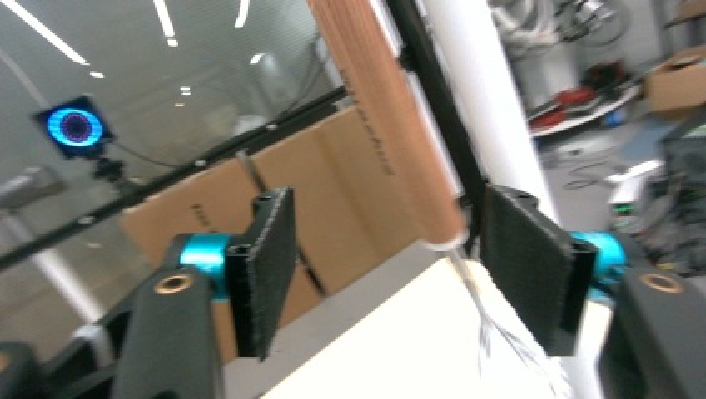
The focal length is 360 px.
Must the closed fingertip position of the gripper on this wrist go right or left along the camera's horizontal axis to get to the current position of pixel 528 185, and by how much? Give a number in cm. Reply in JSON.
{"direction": "right", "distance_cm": 5.2}

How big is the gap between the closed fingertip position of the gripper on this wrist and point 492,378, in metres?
0.396

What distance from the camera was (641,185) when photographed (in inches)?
57.55

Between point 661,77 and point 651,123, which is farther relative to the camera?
point 651,123

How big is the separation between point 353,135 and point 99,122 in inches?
52.11

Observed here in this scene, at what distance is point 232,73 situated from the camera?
2.626 m

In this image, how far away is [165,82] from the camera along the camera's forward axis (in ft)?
8.104

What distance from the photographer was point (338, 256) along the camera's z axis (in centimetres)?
208.6

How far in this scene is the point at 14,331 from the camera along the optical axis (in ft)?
7.221

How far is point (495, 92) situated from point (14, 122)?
2952mm

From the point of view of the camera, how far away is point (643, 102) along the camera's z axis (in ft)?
8.089

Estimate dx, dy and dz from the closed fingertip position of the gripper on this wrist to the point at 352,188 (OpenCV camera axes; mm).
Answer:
(-17, -63, 1963)

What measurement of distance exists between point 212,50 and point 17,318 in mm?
2104

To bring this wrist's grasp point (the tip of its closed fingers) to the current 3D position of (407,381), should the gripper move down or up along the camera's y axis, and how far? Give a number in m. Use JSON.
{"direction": "down", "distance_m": 0.233}

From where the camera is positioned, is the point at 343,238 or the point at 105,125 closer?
the point at 105,125

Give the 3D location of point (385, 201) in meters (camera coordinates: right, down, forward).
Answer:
(0.190, 0.020, 2.169)

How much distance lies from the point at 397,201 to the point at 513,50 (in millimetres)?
1457

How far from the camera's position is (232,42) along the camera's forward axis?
2.598 metres

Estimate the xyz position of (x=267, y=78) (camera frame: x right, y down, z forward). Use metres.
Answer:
(-0.651, -0.904, 2.722)

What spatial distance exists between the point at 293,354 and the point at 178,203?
36.95 inches

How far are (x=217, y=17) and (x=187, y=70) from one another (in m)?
0.436

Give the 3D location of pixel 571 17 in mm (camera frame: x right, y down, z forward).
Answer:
(1509, -1255, 2478)

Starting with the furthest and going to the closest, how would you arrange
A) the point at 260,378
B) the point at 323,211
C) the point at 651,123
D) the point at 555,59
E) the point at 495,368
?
the point at 555,59, the point at 651,123, the point at 323,211, the point at 260,378, the point at 495,368

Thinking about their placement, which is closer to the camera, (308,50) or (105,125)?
(105,125)

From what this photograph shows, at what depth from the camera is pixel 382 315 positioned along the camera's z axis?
2.050 feet

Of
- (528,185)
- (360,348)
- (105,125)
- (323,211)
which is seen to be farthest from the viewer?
(323,211)

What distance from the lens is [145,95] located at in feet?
7.982
